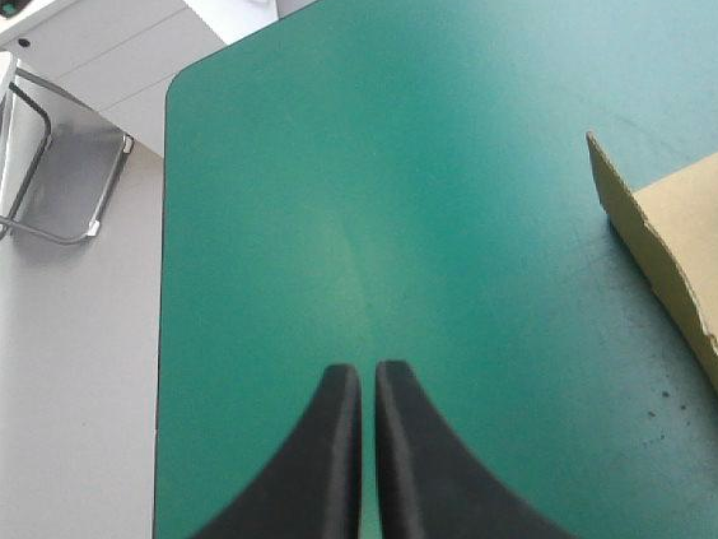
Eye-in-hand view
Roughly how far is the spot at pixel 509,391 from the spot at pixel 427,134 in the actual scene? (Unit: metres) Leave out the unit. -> 0.212
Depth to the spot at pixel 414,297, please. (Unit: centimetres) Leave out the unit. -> 44.7
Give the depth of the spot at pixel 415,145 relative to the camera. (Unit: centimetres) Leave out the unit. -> 49.6
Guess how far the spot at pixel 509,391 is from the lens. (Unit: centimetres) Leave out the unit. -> 39.5
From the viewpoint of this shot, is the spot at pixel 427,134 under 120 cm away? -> Yes.
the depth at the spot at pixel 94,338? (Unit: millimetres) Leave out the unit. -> 1725
